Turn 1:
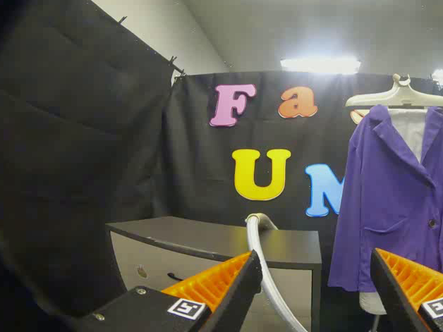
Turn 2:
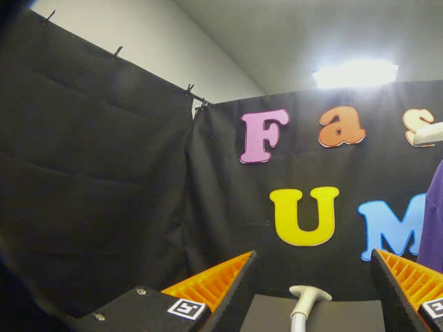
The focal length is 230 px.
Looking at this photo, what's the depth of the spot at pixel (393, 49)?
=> 63.2 inches
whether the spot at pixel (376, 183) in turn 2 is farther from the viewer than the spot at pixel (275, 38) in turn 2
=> no
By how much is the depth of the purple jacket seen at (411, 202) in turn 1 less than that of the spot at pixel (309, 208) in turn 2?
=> 20.5 inches
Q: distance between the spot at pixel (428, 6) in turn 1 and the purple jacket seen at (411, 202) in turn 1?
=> 90.0 inches
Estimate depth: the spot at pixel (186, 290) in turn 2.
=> 4.1 inches
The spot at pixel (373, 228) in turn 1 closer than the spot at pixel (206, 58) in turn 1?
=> yes
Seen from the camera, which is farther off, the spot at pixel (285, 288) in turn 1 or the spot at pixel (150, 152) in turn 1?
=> the spot at pixel (150, 152) in turn 1
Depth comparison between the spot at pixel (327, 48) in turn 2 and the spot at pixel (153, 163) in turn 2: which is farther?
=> the spot at pixel (327, 48) in turn 2
